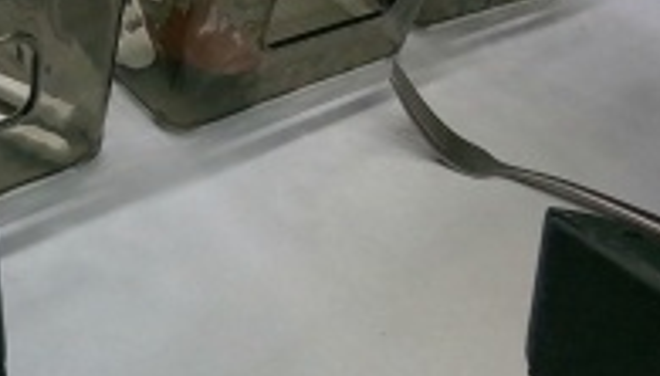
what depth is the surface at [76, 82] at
0.22 metres

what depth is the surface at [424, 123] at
0.33 metres

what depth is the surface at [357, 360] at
0.23 metres

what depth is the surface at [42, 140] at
0.23 metres

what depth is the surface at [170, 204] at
0.25 metres

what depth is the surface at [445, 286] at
0.27 metres

